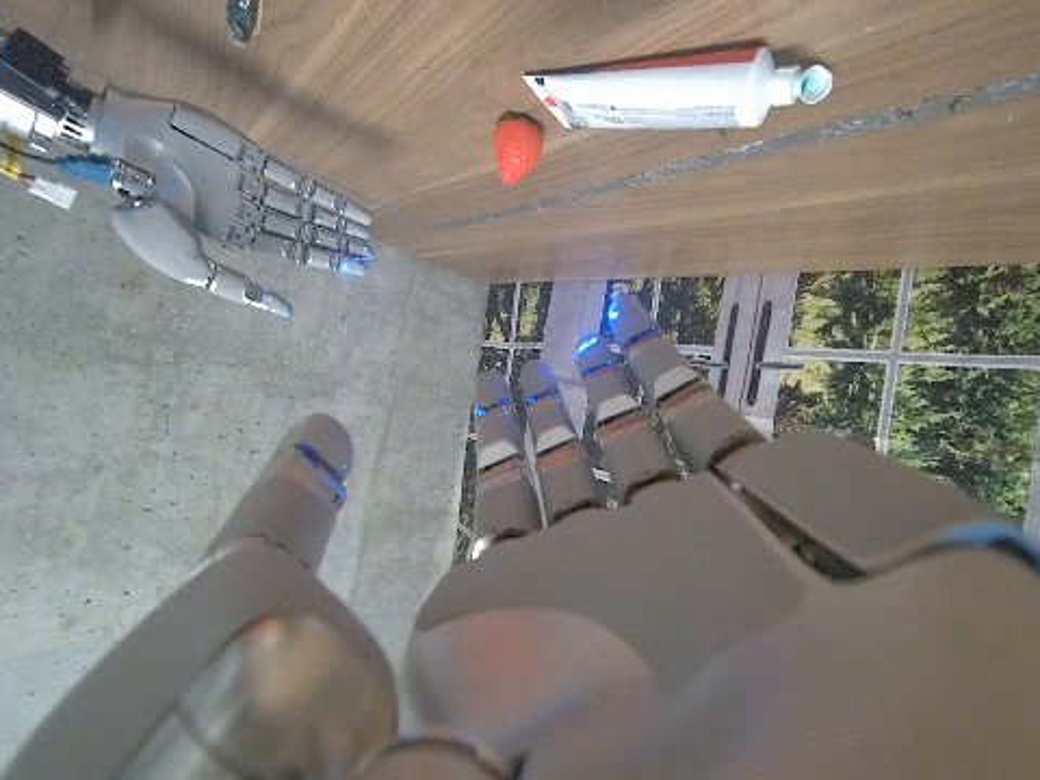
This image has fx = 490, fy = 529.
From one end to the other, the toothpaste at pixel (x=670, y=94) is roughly 185 mm.
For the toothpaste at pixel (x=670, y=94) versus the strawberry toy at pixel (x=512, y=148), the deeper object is the strawberry toy.
